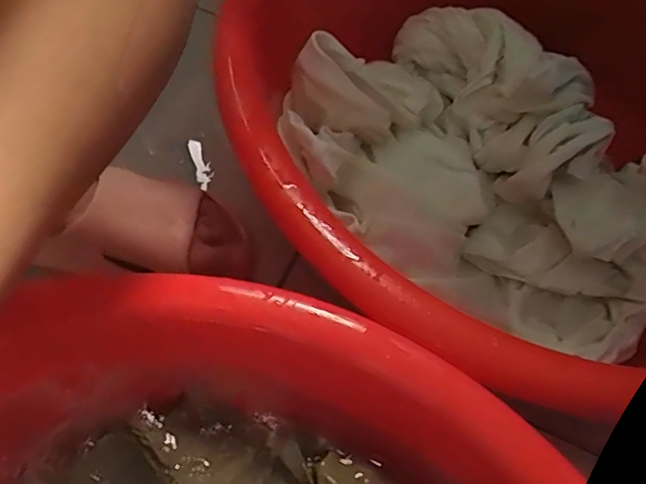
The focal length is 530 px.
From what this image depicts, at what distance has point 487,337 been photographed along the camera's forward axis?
281 millimetres

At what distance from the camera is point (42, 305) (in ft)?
0.847

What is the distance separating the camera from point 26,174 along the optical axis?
18.9 centimetres

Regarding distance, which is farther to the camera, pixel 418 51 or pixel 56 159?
pixel 418 51

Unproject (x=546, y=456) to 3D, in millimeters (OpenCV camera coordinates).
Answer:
(108, 103, 256)

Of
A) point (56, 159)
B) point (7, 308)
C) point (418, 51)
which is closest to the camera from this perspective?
point (56, 159)

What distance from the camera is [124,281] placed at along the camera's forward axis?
0.901ft

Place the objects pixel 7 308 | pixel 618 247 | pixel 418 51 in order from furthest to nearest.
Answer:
1. pixel 418 51
2. pixel 618 247
3. pixel 7 308

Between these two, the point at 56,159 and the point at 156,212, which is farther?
the point at 156,212

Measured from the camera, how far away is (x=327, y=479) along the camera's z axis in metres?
0.275

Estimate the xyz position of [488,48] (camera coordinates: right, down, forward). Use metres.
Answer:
(0.154, -0.180, 0.493)

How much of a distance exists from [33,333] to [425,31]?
1.455 feet

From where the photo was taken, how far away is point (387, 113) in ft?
1.406

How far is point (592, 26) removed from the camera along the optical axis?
0.559 metres

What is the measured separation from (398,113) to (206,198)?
180 millimetres

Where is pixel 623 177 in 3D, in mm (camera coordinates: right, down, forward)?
(262, -56, 461)

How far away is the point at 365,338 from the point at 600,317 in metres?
0.250

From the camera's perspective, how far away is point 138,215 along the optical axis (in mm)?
436

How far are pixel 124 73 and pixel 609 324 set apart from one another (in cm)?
38.8

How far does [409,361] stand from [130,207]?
27.2 cm

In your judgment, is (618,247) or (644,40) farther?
(644,40)

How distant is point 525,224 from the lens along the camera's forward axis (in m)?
0.479

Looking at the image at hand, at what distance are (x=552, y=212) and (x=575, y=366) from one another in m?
0.216
